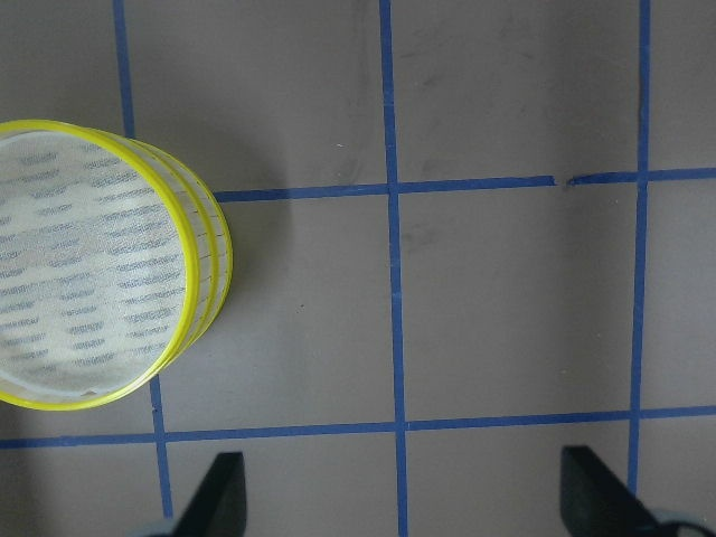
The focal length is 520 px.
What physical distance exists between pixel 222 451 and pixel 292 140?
319 mm

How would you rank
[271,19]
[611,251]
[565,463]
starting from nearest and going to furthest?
[565,463], [271,19], [611,251]

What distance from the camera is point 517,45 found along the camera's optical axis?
0.471 metres

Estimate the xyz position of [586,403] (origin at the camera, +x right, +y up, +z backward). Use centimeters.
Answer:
(22.4, -13.9, -52.0)

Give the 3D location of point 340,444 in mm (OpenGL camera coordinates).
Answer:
(-24, -182, -525)

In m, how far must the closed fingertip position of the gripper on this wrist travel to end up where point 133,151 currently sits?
0.312

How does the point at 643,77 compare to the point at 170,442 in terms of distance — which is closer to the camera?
the point at 643,77

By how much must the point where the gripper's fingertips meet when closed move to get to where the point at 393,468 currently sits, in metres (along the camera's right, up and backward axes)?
(0.018, -0.148, -0.369)

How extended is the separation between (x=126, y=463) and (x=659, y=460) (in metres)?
0.546

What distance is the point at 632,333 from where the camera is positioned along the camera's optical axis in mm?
510

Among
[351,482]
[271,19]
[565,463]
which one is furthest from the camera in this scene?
[351,482]

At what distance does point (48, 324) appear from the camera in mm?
417

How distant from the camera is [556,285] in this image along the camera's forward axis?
503 mm

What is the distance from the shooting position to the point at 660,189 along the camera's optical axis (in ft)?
1.609

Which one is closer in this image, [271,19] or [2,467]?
[271,19]

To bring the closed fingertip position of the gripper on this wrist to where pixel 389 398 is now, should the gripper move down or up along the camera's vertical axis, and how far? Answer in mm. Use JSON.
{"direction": "down", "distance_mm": 74}

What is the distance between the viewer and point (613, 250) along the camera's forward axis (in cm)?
49.8

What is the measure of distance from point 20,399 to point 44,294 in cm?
8.2

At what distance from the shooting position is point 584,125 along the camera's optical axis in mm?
481

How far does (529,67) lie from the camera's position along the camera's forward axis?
473 mm

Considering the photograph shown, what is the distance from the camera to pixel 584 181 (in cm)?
48.9

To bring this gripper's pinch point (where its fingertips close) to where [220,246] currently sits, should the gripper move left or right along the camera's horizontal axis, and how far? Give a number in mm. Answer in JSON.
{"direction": "left", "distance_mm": 139}

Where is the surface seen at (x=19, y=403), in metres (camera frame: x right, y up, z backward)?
(-0.263, -0.105, -0.391)

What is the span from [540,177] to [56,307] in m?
0.437

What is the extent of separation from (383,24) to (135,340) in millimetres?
349

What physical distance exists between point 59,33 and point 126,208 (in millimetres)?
200

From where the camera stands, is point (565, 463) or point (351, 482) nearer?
point (565, 463)
